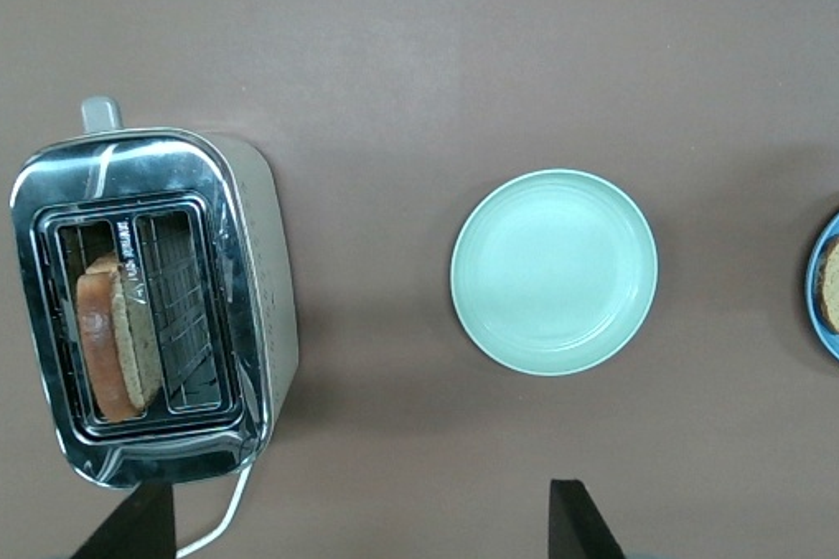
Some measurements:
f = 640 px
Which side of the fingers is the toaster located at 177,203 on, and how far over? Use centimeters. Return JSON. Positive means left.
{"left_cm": 13.9}
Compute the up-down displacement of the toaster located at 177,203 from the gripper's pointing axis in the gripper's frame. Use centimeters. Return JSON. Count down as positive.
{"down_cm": -7.2}
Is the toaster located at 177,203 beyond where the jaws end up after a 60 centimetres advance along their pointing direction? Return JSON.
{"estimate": false}
